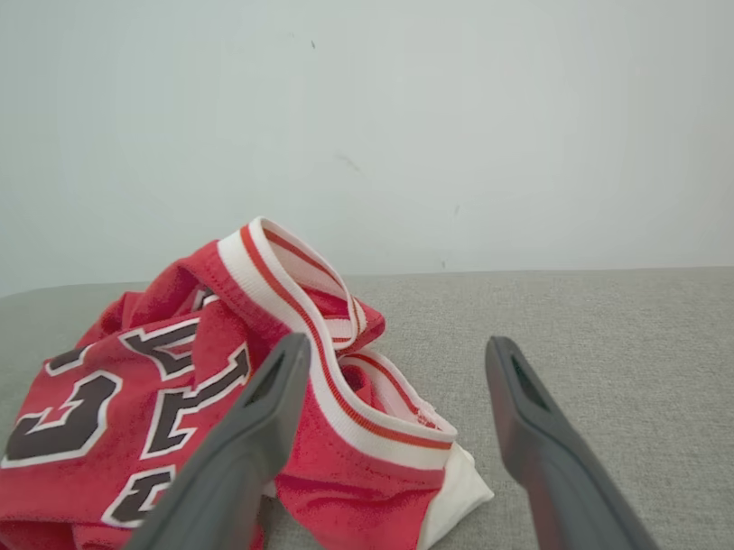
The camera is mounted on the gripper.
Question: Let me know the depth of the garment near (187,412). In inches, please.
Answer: I'd estimate 6.9 inches.

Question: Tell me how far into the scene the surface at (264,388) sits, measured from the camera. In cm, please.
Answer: Approximately 9.2 centimeters.

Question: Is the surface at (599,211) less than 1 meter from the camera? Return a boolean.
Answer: true

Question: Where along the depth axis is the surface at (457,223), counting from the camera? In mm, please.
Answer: Approximately 671 millimeters.

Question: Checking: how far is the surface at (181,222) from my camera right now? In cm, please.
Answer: It's about 80.5 centimeters away.

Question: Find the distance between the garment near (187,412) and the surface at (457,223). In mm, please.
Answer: They're about 552 millimeters apart.

